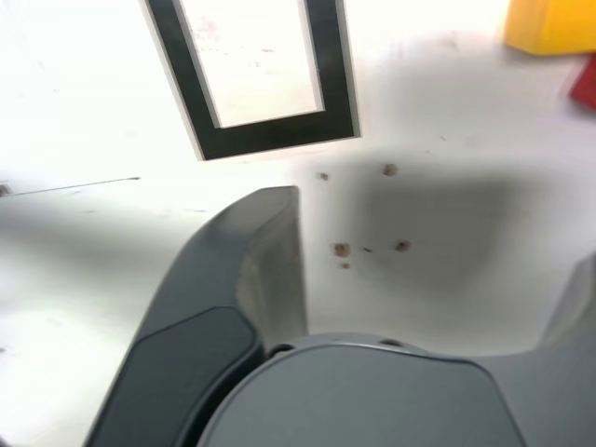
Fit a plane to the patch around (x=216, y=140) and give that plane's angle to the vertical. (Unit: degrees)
90
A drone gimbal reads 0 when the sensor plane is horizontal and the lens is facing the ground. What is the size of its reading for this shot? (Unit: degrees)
34
